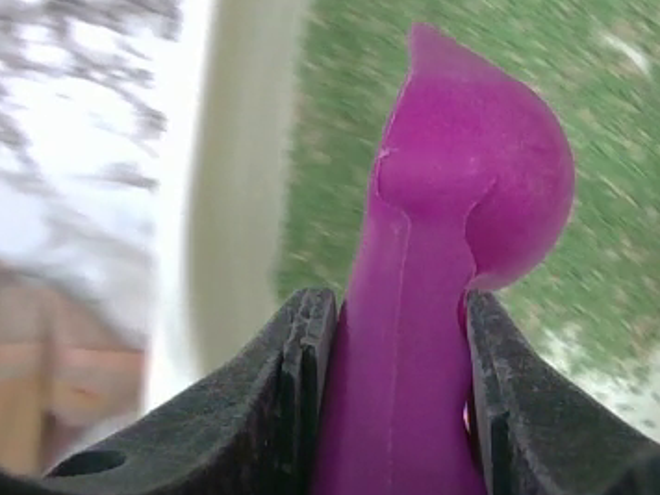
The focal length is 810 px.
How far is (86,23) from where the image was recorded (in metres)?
0.50

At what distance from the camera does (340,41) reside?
427mm

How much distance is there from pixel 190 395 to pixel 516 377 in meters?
0.04

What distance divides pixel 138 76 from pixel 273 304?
0.16 meters

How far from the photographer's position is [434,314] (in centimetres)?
13.2

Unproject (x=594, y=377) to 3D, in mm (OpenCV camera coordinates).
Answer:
(130, 64, 385)

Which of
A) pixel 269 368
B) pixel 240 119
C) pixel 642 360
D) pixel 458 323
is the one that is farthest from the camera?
pixel 240 119

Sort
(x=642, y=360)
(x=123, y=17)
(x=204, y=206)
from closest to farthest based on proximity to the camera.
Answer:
(x=204, y=206)
(x=642, y=360)
(x=123, y=17)

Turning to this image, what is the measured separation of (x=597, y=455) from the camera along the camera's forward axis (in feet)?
0.24

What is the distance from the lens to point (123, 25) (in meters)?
0.49

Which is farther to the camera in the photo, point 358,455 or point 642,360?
point 642,360

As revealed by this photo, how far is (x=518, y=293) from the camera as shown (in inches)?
15.57

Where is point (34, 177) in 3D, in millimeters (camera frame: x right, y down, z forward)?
(-174, -43, 501)

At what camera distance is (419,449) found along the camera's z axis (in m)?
0.11

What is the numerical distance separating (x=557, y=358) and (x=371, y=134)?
0.486 ft

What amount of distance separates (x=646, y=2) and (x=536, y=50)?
59mm

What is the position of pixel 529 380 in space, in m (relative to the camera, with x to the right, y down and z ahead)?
(0.024, 0.016, 0.096)

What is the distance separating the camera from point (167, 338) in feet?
1.09

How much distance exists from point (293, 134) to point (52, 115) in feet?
0.52

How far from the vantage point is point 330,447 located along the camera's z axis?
111 millimetres

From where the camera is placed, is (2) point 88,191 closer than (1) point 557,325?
No

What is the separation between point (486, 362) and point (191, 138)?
225 millimetres

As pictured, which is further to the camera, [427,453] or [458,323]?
[458,323]
